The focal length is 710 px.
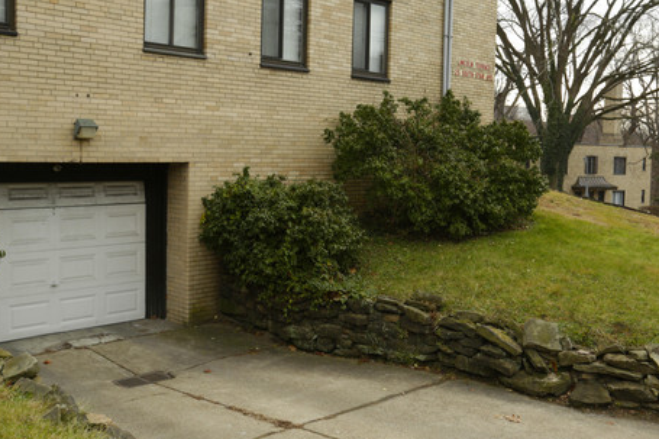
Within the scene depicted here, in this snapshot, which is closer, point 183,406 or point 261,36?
point 183,406

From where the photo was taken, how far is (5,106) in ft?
30.5

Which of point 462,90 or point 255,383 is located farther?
point 462,90

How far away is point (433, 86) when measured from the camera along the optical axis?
15.3m

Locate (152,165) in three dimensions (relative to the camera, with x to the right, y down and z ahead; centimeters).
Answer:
(-295, -90, 1182)

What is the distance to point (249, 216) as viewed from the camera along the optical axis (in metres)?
10.6

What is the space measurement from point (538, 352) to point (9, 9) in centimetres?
812

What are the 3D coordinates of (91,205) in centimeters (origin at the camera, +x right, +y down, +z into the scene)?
(-374, -23, 1118)

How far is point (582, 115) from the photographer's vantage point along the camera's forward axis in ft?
106

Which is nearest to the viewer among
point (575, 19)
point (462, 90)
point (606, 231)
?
point (606, 231)

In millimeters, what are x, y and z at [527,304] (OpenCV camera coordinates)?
(2720, 1167, 9764)

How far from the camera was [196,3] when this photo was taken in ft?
37.2

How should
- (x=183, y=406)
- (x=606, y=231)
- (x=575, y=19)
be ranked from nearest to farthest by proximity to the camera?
(x=183, y=406) < (x=606, y=231) < (x=575, y=19)

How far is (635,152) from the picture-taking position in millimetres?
52371

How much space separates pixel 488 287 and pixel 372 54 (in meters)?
5.98

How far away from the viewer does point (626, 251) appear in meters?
11.8

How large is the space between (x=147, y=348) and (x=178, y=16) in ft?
16.9

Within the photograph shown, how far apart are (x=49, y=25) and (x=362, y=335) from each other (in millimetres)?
6085

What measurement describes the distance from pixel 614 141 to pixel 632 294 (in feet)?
154

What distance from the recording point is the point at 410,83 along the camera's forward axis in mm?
14751

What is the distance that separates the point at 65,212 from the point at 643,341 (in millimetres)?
8318

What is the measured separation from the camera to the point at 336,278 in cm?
1053
